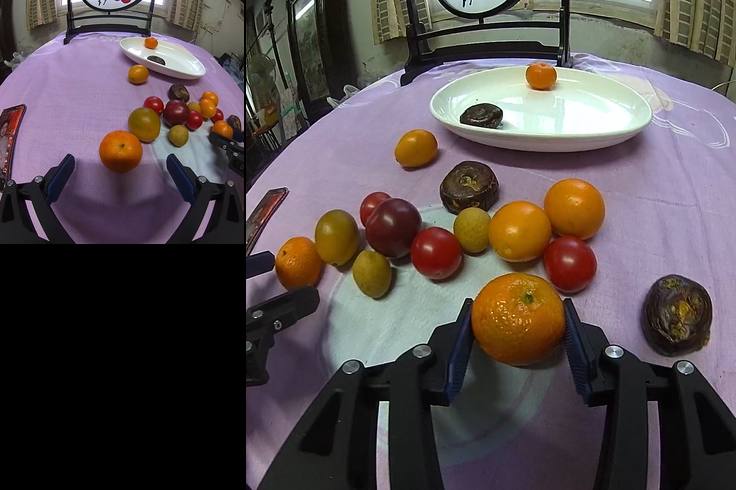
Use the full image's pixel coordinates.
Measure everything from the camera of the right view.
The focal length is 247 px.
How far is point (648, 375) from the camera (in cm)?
6.6
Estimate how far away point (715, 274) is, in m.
0.13
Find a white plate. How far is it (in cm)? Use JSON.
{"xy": [597, 138], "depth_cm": 17.4}
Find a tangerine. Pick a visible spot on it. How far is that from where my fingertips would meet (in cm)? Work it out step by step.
Where the fingertips would meet: at (520, 311), depth: about 12.9 cm
Tangerine: at (518, 317), depth: about 9.3 cm
Forward = object depth - fingertip depth = 9.3 - 12.9 = -3.6 cm
Right of the fingertips: about -0.1 cm
Down from the fingertips: about -0.7 cm
Straight-line distance = sqrt(forward^2 + right^2 + down^2) = sqrt((-3.6)^2 + (-0.1)^2 + (-0.7)^2) = 3.7 cm
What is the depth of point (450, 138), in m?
0.24
